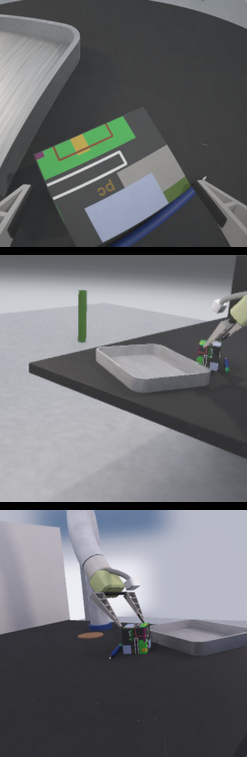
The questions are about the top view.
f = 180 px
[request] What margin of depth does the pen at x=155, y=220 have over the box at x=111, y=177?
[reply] By about 47 mm.
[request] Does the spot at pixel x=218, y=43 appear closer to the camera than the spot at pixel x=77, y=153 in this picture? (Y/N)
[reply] N.
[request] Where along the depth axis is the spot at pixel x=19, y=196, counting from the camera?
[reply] 67 mm, roughly.
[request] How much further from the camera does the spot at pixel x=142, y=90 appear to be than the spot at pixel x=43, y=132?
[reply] About 44 mm.
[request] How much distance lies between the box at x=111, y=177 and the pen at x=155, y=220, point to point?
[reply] Around 80 mm.
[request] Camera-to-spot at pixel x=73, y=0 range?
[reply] 268 mm or so.
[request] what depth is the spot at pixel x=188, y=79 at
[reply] It's about 226 mm away.
